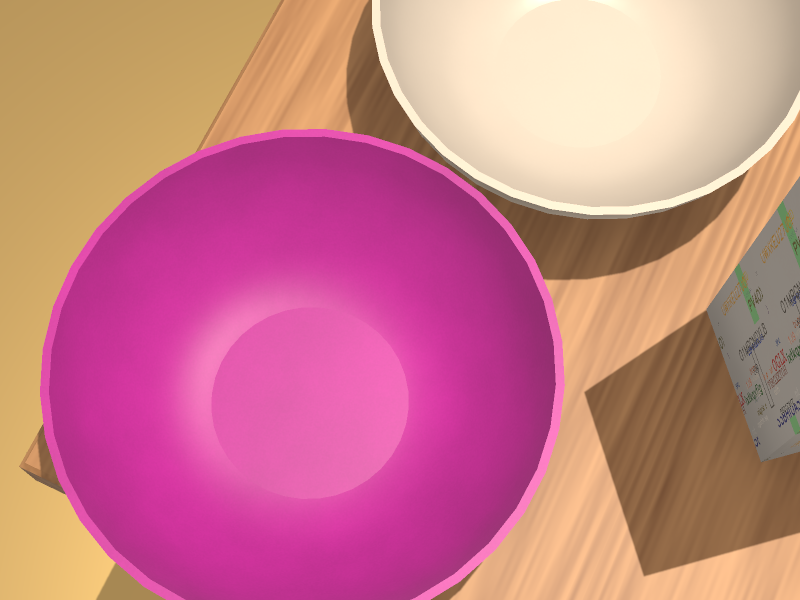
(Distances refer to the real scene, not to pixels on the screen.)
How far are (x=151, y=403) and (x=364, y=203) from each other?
0.106 metres

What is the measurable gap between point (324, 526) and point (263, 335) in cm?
7.5

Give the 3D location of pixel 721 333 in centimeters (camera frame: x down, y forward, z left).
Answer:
(1.2, 52.0, -11.9)

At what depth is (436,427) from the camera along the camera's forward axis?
511 mm

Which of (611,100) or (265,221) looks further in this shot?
(611,100)

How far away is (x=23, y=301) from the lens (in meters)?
1.395

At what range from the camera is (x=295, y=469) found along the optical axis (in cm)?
50.7

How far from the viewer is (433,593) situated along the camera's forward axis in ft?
1.470

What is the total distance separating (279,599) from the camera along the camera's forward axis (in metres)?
0.467

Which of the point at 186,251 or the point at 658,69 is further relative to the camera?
the point at 658,69

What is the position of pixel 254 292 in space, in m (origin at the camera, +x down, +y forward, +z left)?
(-0.003, 0.527, 0.055)

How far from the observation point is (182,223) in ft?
1.669

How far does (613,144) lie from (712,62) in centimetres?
5.1

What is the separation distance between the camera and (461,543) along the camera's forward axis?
0.469 meters

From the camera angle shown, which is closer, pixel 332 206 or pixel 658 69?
pixel 332 206

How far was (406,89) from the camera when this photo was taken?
517 mm

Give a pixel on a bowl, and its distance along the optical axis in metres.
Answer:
(302,374), 0.518 metres

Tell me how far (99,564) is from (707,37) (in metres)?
0.928
